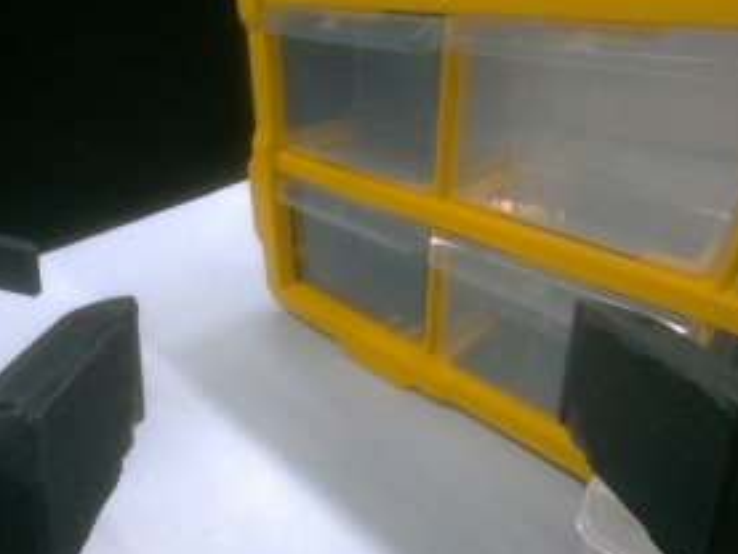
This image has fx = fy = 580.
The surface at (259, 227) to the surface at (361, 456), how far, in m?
0.170
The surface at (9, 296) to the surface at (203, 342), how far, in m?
0.182
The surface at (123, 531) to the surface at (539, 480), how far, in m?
0.202
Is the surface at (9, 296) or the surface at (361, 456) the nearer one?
surface at (361, 456)
